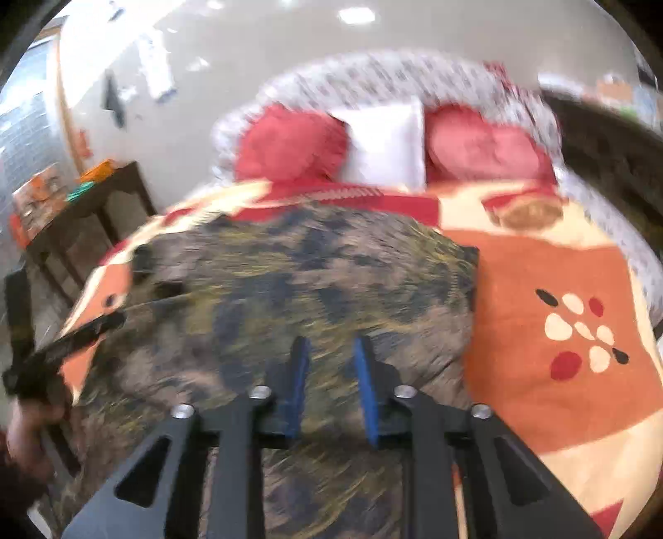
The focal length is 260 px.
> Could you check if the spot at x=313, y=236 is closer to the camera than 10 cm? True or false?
false
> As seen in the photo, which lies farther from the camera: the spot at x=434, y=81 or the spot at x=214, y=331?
the spot at x=434, y=81
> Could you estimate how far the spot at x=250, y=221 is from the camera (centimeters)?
32.9 cm
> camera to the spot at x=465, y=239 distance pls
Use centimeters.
22.8 cm
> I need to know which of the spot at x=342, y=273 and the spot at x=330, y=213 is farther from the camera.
the spot at x=330, y=213
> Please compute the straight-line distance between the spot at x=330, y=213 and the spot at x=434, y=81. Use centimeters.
70.1 cm
